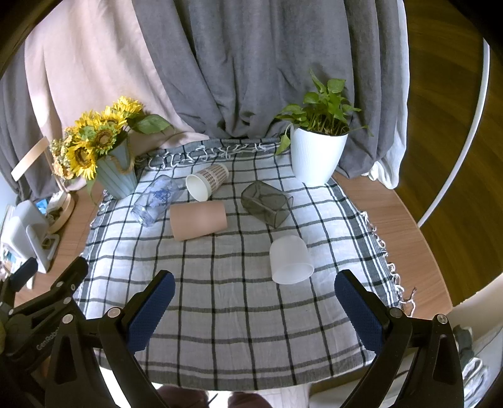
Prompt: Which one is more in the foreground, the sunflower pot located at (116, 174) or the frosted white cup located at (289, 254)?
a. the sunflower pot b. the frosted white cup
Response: b

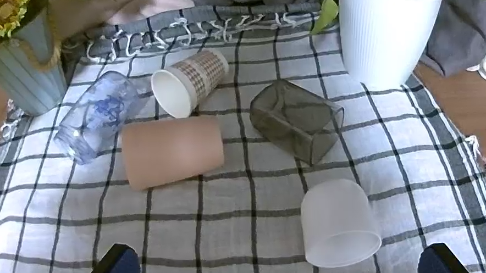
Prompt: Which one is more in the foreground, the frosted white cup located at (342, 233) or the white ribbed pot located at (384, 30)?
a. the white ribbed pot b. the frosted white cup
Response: b

